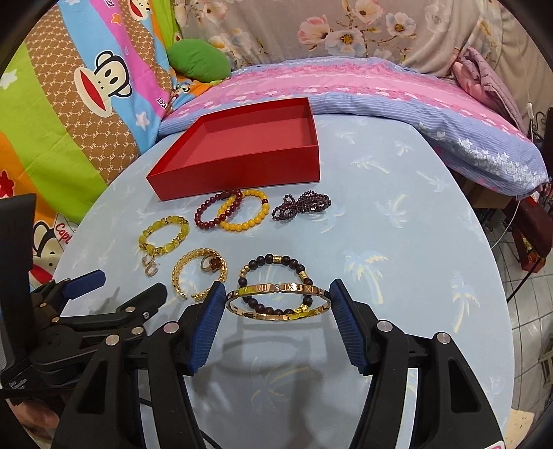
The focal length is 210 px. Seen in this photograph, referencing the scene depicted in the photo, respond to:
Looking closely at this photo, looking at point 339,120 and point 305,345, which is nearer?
point 305,345

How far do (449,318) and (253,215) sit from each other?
0.739ft

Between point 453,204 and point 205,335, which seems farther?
point 453,204

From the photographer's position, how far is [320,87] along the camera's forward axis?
480 mm

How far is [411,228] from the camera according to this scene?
189mm

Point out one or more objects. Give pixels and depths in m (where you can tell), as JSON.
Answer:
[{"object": "black bead bracelet", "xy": [272, 276]}, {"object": "rose-gold bangle", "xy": [276, 304]}, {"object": "worktop", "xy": [397, 241], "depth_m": 0.183}]

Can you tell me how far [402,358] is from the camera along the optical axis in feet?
0.17

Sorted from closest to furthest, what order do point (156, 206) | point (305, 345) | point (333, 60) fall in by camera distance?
1. point (305, 345)
2. point (156, 206)
3. point (333, 60)

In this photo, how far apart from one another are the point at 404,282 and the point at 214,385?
176 millimetres

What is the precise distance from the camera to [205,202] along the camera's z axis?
26.4cm

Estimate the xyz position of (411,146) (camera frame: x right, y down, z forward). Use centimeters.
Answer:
(22.4, -14.3, 28.6)

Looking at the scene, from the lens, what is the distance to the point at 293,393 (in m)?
0.12

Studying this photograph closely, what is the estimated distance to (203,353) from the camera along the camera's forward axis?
2.81 inches

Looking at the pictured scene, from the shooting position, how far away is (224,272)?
0.19 metres

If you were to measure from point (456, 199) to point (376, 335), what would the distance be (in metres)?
0.25

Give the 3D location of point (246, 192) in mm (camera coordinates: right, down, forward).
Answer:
(-38, -50, 262)

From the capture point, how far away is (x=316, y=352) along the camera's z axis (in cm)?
13.6

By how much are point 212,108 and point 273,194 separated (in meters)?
0.41
